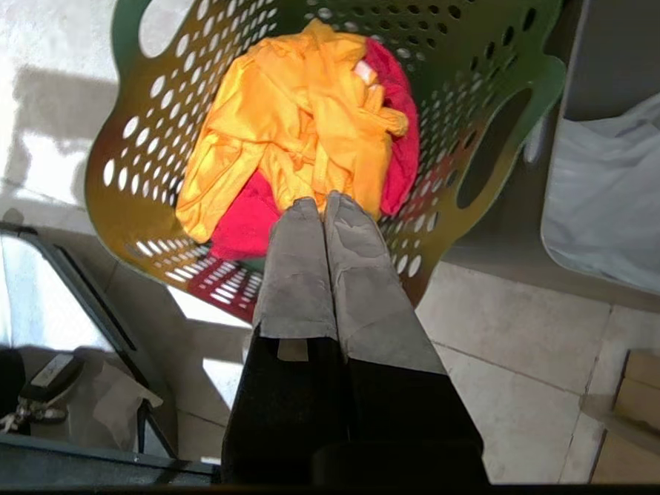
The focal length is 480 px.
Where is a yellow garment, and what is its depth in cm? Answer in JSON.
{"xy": [288, 124], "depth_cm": 52.4}
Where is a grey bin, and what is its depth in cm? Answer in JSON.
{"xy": [643, 42], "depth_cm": 44.1}
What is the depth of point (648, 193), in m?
0.515
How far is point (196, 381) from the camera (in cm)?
64.9
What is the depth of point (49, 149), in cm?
67.7
